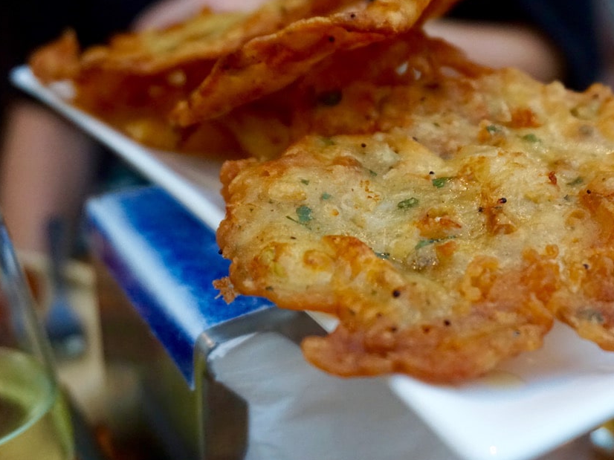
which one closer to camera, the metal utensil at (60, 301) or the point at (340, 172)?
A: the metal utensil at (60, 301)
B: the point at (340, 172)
B
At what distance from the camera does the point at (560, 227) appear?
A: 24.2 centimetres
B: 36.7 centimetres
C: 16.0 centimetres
A
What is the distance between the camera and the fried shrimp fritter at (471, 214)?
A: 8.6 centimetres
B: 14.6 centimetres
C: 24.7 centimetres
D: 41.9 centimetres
C
